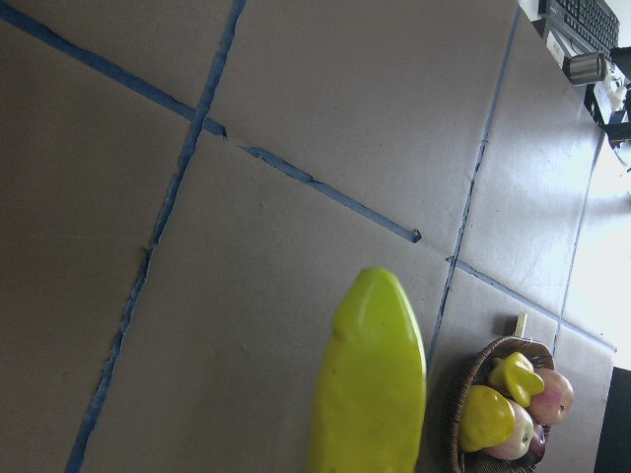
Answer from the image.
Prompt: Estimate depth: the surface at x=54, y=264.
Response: 0.298 m

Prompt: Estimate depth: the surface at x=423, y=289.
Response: 0.571 m

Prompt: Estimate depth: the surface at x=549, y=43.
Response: 0.838 m

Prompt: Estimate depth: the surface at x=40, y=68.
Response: 0.285 m

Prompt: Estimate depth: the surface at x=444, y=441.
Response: 0.594 m

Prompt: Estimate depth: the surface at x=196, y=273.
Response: 0.366 m

